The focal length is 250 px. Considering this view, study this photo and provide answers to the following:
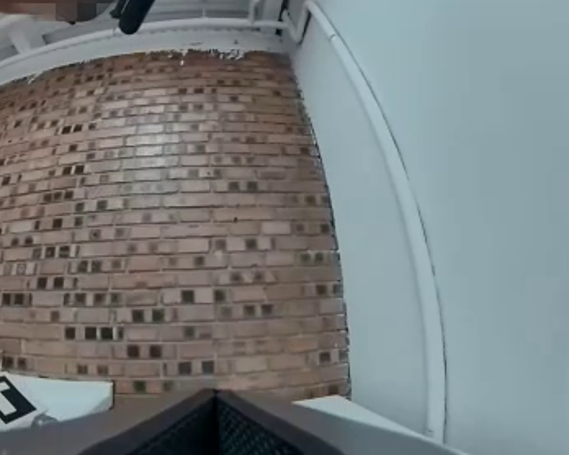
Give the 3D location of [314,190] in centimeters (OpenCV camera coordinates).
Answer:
(12.2, -14.7, 102.1)

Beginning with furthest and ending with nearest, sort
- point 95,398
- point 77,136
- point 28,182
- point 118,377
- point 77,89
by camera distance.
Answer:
point 77,89, point 77,136, point 28,182, point 118,377, point 95,398

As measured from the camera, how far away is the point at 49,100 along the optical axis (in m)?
0.86

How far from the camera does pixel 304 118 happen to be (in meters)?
1.16

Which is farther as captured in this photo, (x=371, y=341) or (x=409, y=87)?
(x=371, y=341)

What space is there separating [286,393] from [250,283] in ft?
1.28

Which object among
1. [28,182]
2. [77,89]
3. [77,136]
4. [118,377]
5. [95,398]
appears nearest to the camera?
[95,398]

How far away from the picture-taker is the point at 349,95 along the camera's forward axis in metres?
0.86

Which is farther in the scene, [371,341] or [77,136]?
[77,136]

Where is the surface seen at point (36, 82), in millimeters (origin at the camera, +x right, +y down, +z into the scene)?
(-1287, -905, 879)

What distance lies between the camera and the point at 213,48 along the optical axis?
1.23 meters

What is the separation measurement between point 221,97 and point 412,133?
844 millimetres

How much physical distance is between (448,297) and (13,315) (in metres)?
1.31

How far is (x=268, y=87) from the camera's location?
1.19 meters

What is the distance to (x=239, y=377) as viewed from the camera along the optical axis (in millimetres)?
692

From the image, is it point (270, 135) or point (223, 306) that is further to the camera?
point (270, 135)

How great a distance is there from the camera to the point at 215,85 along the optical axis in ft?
3.63

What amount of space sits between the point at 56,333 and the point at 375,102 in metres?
1.25

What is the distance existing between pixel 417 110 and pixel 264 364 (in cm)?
83.0

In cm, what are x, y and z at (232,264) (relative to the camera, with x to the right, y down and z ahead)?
(-17.1, 12.3, 81.8)

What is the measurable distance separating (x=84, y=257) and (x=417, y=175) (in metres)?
1.03

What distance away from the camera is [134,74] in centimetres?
102.8

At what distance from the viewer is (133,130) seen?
35.59 inches
